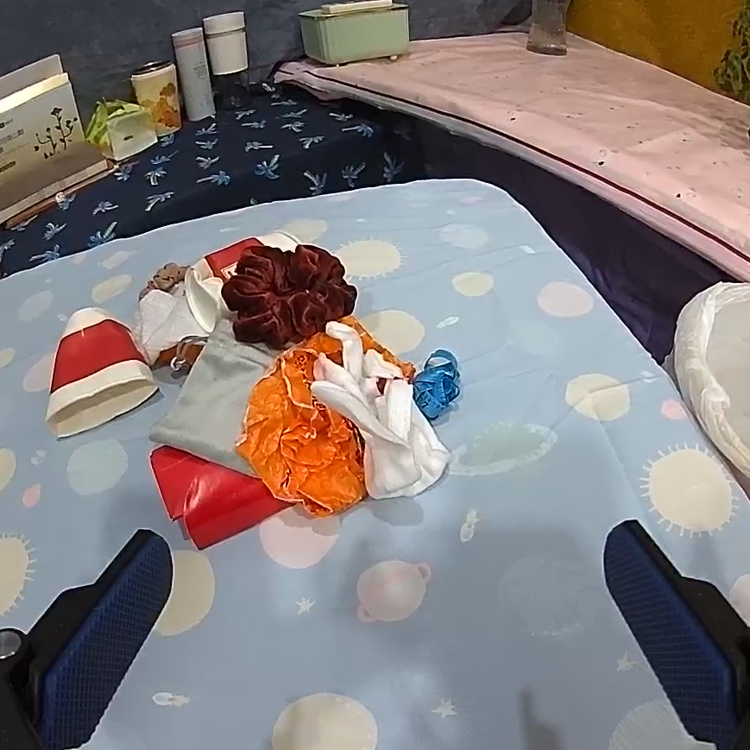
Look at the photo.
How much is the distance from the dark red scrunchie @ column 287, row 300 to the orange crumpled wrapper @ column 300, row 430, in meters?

Just about 0.090 meters.

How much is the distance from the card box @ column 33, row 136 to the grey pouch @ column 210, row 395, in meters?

Just about 0.808 meters.

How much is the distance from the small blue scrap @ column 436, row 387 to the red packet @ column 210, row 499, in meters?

Just about 0.154 meters.

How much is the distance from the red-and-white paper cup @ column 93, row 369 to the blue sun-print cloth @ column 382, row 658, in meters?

Just about 0.272 meters.

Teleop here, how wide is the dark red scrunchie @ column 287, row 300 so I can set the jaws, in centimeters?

Something like 8.4 centimeters.

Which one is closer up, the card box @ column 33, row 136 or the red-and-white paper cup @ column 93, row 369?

It's the red-and-white paper cup.

